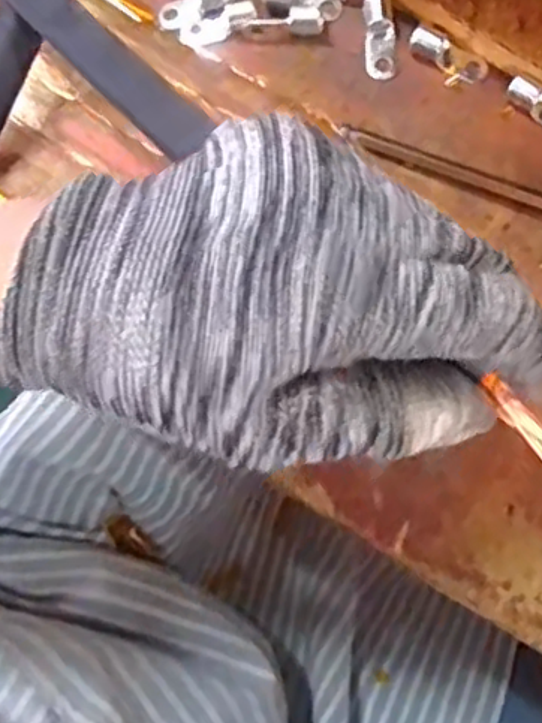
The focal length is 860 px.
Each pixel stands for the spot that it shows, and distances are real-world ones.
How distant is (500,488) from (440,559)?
0.104ft

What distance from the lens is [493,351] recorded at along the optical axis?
182 millimetres

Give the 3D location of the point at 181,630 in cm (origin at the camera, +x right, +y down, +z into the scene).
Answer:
(-3.9, 11.9, 40.5)

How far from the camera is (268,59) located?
0.334 metres

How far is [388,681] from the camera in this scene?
47.9 cm

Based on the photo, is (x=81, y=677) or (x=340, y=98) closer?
(x=340, y=98)

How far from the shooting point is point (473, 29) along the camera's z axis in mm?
311

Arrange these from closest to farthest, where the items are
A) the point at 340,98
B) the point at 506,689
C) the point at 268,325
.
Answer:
the point at 268,325 → the point at 340,98 → the point at 506,689

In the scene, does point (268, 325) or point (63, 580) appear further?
point (63, 580)

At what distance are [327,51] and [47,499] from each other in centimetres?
24.1

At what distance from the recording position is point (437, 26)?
31.9 centimetres

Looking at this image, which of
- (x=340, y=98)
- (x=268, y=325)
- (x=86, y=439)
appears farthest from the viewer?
(x=86, y=439)

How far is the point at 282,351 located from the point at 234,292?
0.016 m

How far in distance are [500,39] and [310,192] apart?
0.167 m

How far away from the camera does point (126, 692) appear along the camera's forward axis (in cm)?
36.8

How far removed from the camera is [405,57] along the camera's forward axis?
1.073 ft

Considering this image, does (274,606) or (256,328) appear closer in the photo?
(256,328)

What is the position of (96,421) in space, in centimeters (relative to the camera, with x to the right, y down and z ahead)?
(-7.8, 2.6, 40.2)

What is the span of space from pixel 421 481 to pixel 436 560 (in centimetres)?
2.7

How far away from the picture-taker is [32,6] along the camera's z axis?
11.40 inches

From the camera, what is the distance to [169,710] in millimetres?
374

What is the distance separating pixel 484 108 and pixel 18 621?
28.0 cm

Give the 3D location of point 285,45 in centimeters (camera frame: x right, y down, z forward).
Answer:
(0.5, -12.7, 33.4)
